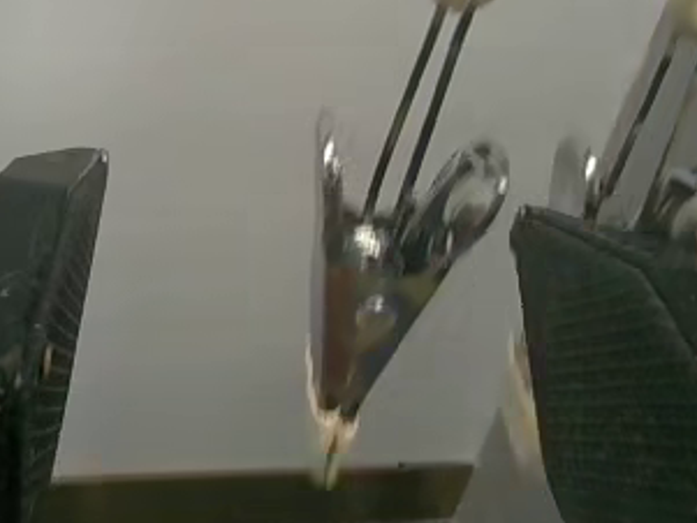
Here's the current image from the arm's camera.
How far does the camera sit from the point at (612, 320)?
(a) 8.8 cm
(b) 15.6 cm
a
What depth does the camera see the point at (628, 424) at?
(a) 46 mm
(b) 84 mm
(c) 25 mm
b
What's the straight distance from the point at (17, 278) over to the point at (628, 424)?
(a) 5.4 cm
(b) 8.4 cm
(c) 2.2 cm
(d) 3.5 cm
a
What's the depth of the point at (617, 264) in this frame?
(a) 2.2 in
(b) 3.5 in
b
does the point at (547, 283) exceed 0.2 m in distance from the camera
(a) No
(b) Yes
a
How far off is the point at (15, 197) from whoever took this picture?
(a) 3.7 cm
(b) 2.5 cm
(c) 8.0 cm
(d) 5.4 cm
c
